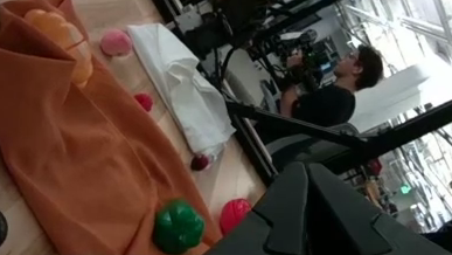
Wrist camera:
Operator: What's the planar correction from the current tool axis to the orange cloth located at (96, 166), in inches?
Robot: 6.5 inches to the left / 3.7 inches down.
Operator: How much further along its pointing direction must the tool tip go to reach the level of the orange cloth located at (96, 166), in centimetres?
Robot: 19.1 centimetres.
